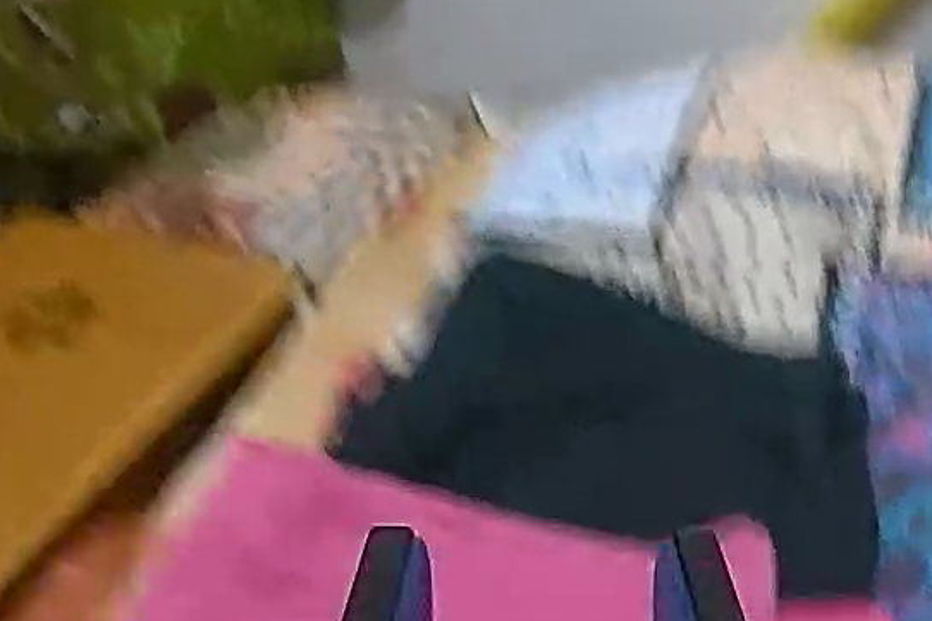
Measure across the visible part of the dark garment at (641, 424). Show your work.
Physical span ≈ 18.6 cm
Endpoints: (425, 358), (873, 495)
Span in pixels = √((873 - 425)² + (495 - 358)²) = 468 px
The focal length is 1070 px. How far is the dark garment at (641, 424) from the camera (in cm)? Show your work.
Distance from the camera = focal length × physical span / span in pixels = 1070 × 18.6 / 468 = 42.5 cm
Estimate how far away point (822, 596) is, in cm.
34.5
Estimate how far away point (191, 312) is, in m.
0.725
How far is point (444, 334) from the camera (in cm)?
43.9
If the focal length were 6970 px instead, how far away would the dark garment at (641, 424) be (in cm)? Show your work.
Distance from the camera = focal length × physical span / span in pixels = 6970 × 18.6 / 468 = 277.0 cm
